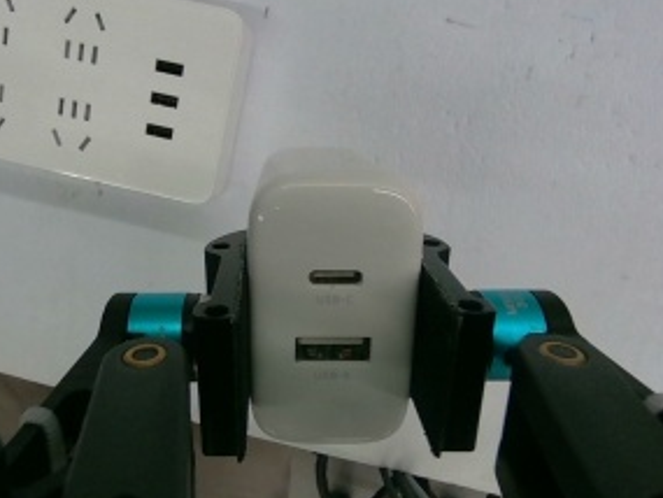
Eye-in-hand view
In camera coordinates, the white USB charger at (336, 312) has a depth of 9.4 cm.
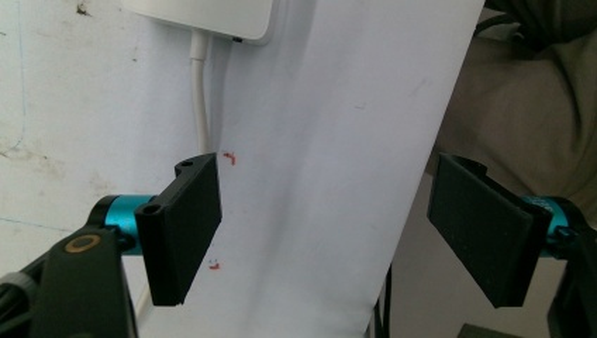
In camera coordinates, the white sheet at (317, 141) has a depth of 22.5 cm.
